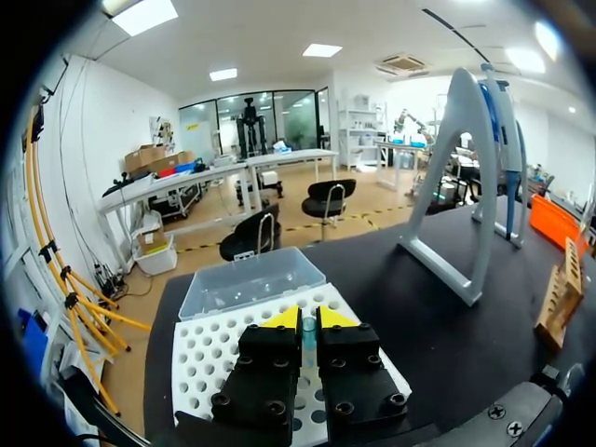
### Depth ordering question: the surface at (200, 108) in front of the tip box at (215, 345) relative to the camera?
No.

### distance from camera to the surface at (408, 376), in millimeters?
124 mm.

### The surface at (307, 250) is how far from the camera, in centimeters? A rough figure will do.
31 cm.

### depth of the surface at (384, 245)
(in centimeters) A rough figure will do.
31 cm.

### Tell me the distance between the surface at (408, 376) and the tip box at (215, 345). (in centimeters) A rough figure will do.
16 cm.

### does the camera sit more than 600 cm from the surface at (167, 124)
No.

